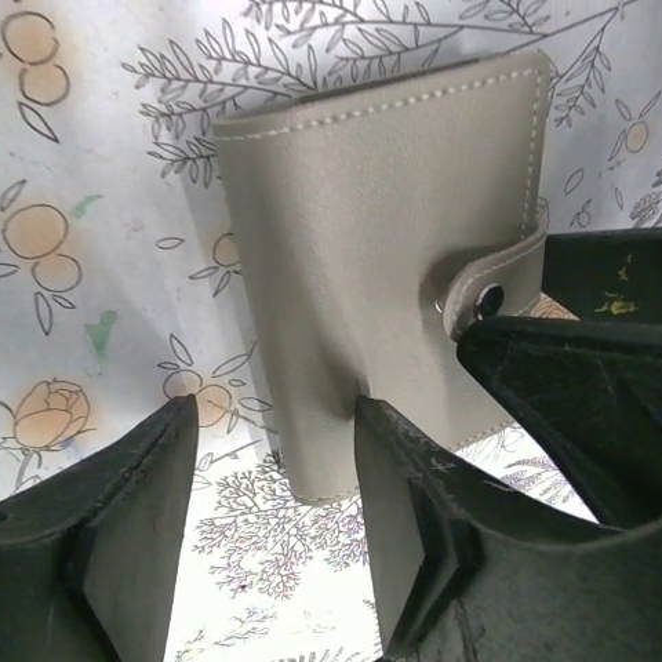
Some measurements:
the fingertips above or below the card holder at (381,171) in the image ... Below.
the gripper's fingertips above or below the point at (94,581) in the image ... Above.
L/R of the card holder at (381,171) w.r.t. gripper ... Right.
